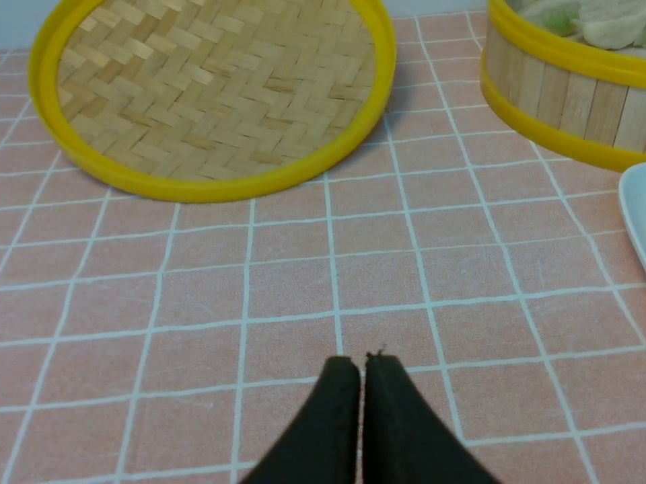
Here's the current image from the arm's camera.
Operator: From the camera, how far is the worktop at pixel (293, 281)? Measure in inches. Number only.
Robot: 13.0
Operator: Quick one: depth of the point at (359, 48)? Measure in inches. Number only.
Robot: 18.0
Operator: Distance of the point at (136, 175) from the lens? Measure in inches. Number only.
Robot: 15.5
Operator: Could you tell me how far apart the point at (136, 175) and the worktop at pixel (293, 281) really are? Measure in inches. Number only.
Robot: 5.3
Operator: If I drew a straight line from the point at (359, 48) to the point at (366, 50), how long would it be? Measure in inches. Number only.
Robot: 0.3
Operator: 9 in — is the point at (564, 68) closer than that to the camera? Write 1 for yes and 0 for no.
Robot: 0
